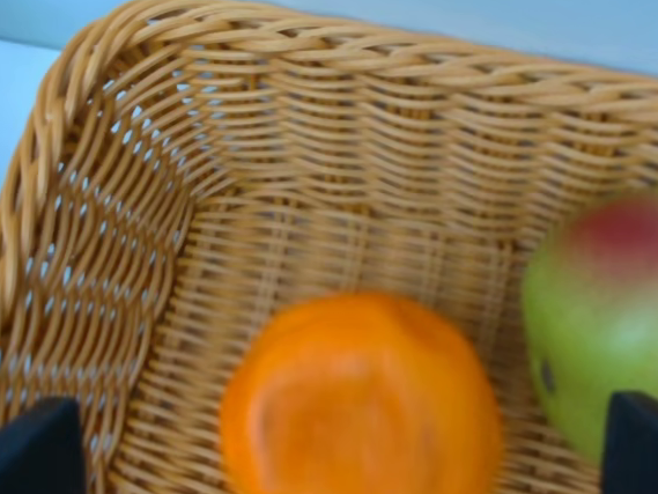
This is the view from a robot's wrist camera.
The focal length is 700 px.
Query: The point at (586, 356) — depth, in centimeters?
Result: About 16.0cm from the camera.
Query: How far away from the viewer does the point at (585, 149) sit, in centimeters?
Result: Looks like 19.4cm.
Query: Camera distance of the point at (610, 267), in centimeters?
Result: About 16.1cm.
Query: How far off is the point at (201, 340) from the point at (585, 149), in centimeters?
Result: Approximately 12.9cm.
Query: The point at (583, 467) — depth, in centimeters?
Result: 20.9cm, roughly.
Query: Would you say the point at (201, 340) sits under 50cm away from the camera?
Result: yes
